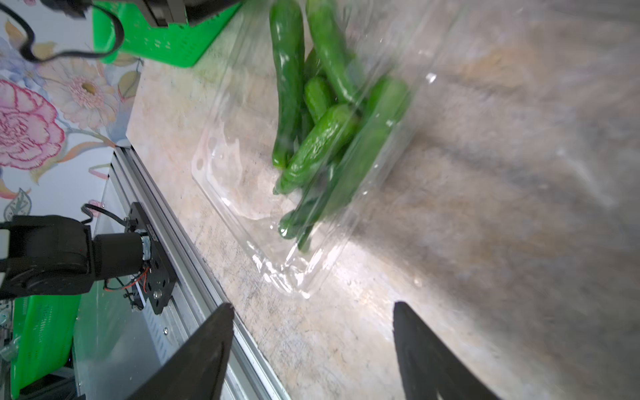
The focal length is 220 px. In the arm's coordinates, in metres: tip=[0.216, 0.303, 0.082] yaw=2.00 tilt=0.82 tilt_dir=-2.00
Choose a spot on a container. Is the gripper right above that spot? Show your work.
Container: at (394, 32)
Where the gripper would land: (375, 281)
Offset right in the image ≈ 0.022 m
Offset up in the image ≈ 0.165 m
Image right, in the arm's axes = (cos(yaw), sin(yaw)) = (cos(2.00), sin(2.00)) = (-0.416, 0.909)
Image up, in the arm's axes = (-sin(yaw), cos(yaw)) = (-0.909, -0.416)
Move = offset right · image right + offset up · image up = 0.022 · (-0.416, 0.909) + 0.165 · (-0.909, -0.416) = (-0.159, -0.049) m
Target = tip + move = (0.216, 0.303) + (-0.159, -0.049) = (0.057, 0.254) m
Length of the move = √((-0.159)² + (-0.049)²) = 0.166 m
Lined up (within 0.02 m)? 0.166 ≥ 0.02, so no
